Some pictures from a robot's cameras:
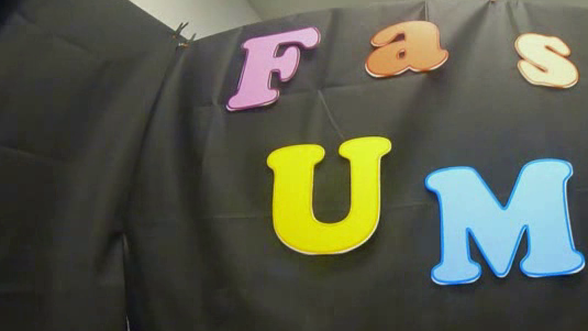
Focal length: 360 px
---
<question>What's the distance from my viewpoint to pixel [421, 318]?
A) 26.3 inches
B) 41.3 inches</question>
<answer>A</answer>
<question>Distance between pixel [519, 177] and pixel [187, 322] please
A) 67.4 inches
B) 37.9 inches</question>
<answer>B</answer>
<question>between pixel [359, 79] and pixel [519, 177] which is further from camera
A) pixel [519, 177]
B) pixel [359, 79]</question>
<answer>B</answer>
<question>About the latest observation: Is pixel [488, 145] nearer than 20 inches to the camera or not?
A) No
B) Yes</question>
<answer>A</answer>
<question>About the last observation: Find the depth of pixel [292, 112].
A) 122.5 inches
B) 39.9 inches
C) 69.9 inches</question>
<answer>B</answer>
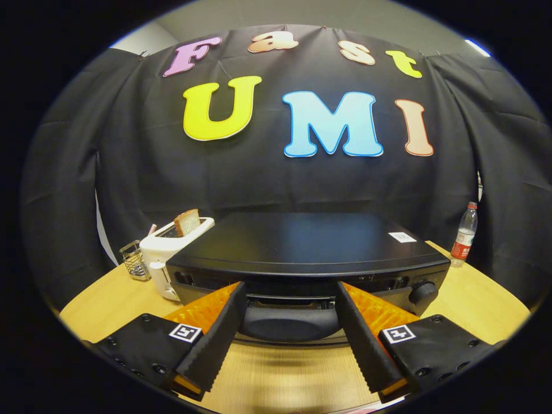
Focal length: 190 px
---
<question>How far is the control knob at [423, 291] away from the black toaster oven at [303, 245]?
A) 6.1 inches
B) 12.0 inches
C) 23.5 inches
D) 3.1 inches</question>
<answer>A</answer>
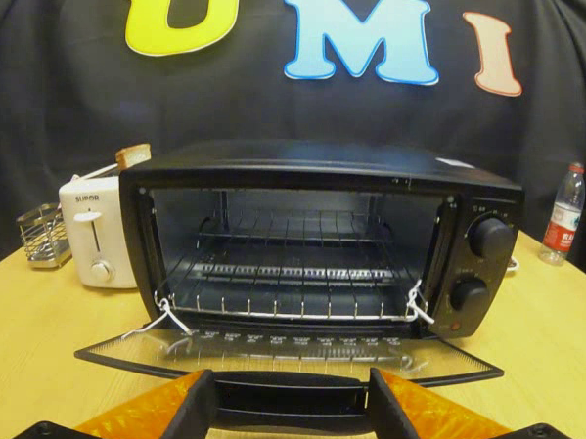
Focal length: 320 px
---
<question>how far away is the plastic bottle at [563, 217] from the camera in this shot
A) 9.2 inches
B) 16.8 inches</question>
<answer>B</answer>
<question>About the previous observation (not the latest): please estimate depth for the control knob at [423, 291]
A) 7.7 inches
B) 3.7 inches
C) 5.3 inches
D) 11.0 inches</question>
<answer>C</answer>
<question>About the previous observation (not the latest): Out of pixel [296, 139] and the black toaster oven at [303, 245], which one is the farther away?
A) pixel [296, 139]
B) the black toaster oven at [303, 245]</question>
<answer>A</answer>
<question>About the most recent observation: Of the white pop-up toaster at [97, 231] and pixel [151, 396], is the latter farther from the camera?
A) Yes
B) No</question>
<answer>B</answer>
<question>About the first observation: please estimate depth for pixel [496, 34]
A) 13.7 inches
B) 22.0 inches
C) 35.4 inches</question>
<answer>C</answer>
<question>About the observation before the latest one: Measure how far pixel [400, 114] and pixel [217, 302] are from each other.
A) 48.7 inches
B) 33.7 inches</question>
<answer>B</answer>
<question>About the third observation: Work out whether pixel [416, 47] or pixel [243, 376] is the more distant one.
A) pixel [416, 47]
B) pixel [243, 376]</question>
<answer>A</answer>
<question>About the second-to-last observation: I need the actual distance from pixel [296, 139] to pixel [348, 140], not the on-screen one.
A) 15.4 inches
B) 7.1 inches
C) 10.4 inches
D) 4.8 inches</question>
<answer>B</answer>
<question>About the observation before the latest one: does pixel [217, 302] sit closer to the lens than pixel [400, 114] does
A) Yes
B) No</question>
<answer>A</answer>
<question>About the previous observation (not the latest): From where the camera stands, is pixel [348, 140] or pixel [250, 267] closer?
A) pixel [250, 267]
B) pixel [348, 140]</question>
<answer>A</answer>
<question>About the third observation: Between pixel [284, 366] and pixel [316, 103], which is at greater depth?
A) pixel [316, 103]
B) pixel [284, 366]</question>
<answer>A</answer>
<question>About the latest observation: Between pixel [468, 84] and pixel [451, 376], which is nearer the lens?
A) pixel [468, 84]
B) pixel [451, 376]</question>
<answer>B</answer>
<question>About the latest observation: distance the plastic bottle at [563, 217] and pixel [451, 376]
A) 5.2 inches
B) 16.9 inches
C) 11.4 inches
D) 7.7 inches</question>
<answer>B</answer>
